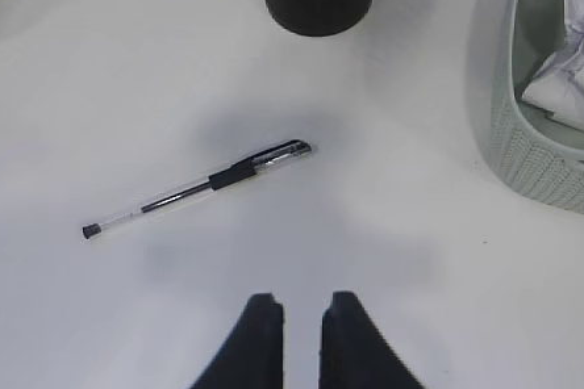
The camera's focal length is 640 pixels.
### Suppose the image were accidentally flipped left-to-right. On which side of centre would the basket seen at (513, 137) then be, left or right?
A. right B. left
B

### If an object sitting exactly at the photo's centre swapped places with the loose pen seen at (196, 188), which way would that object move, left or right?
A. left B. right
A

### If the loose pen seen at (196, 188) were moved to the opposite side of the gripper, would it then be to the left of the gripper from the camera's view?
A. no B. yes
A

